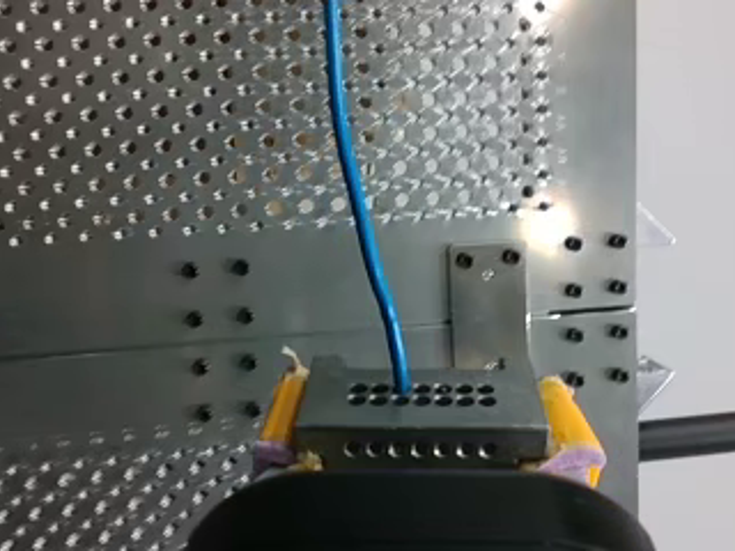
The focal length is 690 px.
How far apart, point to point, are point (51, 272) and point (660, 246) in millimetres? approx 384 mm
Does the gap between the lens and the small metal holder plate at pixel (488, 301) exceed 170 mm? yes
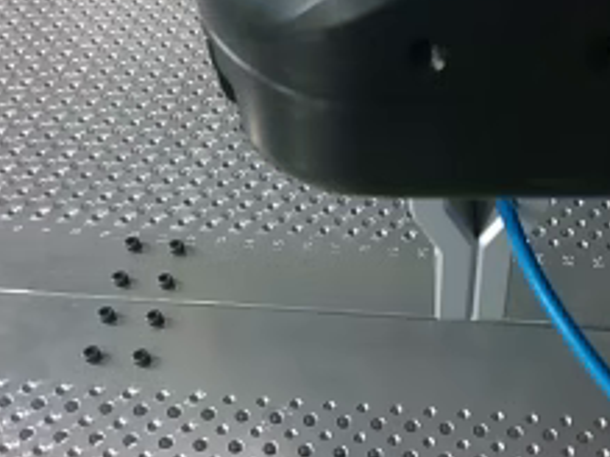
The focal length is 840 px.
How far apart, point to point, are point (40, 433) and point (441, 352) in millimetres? approx 239 mm
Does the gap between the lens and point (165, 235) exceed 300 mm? yes
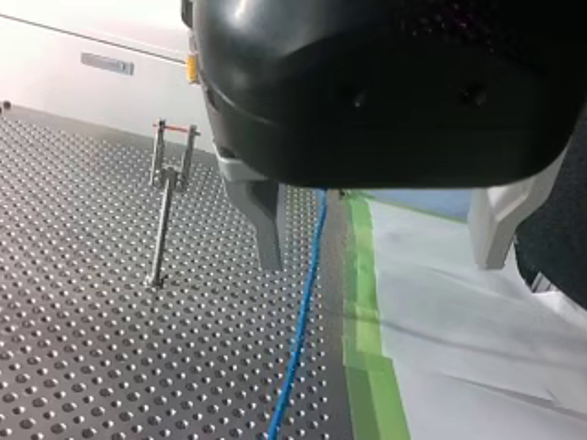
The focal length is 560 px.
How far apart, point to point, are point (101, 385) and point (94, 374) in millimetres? approx 14 mm
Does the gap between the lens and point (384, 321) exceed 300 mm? yes
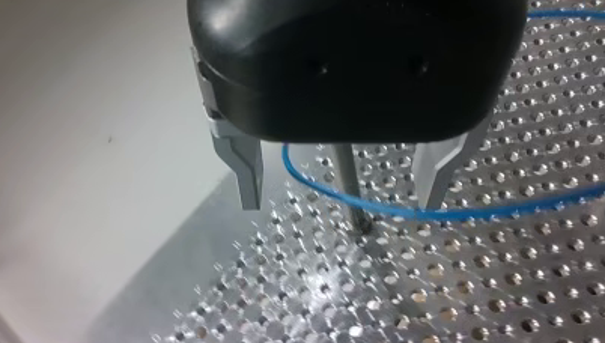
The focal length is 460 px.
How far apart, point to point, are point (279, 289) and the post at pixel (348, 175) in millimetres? approx 99 mm
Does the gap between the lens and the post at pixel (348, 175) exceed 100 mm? yes
